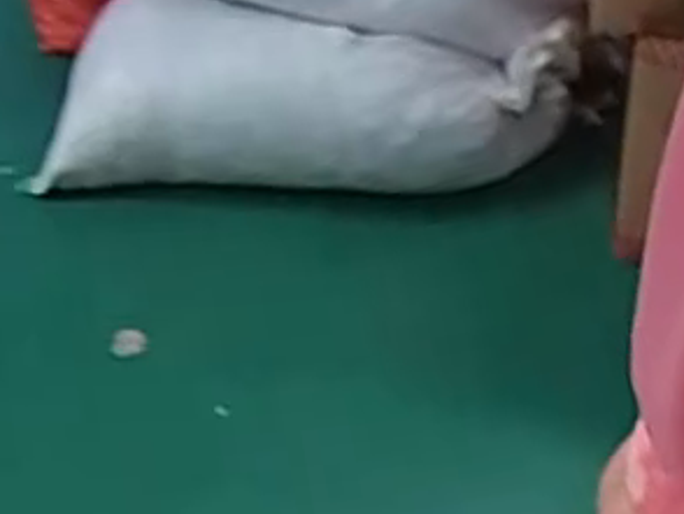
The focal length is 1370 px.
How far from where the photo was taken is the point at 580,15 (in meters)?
1.67

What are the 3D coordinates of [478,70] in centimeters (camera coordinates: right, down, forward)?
(16.2, -22.2, 163.9)

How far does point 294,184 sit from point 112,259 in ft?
0.79

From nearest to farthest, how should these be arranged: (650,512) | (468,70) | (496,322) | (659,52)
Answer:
1. (650,512)
2. (659,52)
3. (468,70)
4. (496,322)

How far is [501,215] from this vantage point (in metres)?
1.70

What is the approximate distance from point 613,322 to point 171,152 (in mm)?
624

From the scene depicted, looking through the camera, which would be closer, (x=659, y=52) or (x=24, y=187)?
(x=659, y=52)

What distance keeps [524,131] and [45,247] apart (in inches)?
23.52

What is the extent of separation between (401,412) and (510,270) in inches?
10.10

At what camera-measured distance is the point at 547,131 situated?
1.68 meters

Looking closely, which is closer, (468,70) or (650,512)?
(650,512)

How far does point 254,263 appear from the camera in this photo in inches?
66.73

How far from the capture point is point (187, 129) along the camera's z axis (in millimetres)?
1675

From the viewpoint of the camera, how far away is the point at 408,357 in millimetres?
1817

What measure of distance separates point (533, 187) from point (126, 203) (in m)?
0.50

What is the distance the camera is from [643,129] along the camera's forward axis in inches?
54.82

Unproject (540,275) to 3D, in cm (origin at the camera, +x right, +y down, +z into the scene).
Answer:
(25.7, 2.4, 177.2)

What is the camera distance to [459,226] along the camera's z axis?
5.602 feet

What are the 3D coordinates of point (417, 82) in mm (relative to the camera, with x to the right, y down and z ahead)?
(87, -200, 1577)

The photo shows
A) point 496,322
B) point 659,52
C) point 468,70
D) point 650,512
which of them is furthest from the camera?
point 496,322

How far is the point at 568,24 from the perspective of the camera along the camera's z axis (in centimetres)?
161.7

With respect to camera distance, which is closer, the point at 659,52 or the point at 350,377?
the point at 659,52

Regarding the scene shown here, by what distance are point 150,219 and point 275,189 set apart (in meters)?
0.16
